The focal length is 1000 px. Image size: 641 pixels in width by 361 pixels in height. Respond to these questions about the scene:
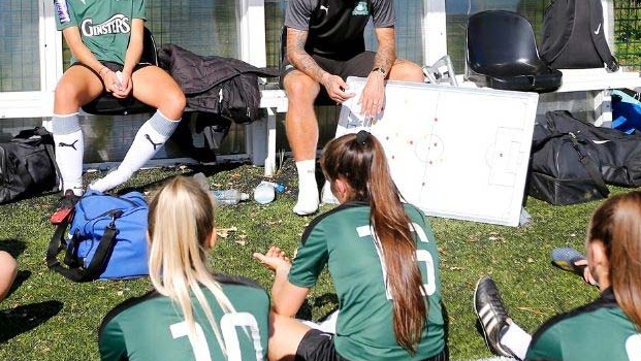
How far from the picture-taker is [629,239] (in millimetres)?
2697

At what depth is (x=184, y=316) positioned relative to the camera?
104 inches

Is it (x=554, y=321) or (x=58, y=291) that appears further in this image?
(x=58, y=291)

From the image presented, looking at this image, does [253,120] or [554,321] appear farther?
[253,120]

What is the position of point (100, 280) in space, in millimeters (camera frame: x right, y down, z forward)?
(-1051, 476, 4777)

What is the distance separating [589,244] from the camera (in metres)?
2.88

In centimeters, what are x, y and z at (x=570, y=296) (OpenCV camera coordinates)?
(114, 53, 463)

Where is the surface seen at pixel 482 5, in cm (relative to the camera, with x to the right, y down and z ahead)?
(123, -133, 764)

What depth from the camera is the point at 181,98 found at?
601cm

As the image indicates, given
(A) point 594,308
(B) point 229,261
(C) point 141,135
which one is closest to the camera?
(A) point 594,308

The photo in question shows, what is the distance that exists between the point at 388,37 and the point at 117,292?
8.11ft

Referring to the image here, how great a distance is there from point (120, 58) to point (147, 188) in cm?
83

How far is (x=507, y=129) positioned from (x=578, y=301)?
5.04 feet

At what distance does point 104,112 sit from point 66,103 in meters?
0.32

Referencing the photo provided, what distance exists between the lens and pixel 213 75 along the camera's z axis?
21.0 ft

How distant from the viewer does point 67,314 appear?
172 inches

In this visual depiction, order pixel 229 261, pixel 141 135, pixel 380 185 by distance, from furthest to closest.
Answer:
1. pixel 141 135
2. pixel 229 261
3. pixel 380 185

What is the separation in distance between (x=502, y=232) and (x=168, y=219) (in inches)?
125

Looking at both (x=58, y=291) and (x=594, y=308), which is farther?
(x=58, y=291)

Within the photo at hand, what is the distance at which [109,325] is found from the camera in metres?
2.72

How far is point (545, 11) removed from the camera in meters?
7.65

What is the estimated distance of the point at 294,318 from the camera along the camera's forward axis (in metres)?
4.02

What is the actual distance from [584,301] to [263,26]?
3.39m
